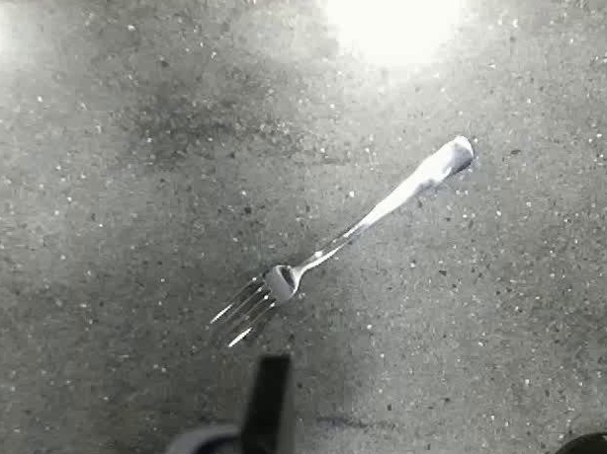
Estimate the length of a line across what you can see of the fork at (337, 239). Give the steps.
Real span ~ 20.0 cm
Edge pixels: (214, 334), (467, 140)
Span in pixels = sqrt((467 - 214)**2 + (334 - 140)**2) = 319 px
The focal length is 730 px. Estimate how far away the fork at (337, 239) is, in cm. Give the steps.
Distance from the camera = focal length * real span / span in pixels = 730 * 20.0 / 319 = 45.8 cm
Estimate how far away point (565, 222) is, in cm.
46.9
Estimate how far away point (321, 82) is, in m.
0.43
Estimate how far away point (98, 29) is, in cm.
40.9
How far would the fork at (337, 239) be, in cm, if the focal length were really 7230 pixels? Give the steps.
Distance from the camera = focal length * real span / span in pixels = 7230 * 20.0 / 319 = 453.3 cm
